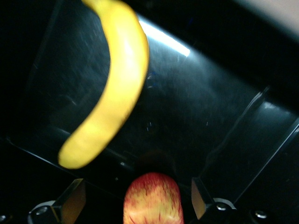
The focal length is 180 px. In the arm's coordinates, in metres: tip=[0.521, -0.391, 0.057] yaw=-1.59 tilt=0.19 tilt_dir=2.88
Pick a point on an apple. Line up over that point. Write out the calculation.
Apple: pixel (153, 198)
Where the gripper would land: (145, 149)
Gap right in the image ≈ 0.012 m
Gap up in the image ≈ -0.028 m
Image right, in the arm's axes = (cos(yaw), sin(yaw)) = (cos(-1.59), sin(-1.59)) = (-0.019, -1.000)
Image up, in the arm's axes = (-sin(yaw), cos(yaw)) = (1.000, -0.019)
Move = gap right × image right + gap up × image up = 0.012 × (-0.019, -1.000) + (-0.028) × (1.000, -0.019) = (-0.028, -0.011) m
New position = tip + move = (0.521, -0.391) + (-0.028, -0.011) = (0.493, -0.402) m
Length of the move = √((-0.028)² + (-0.011)²) = 0.030 m
Already lined up (within 0.02 m)? 0.030 ≥ 0.02, so no
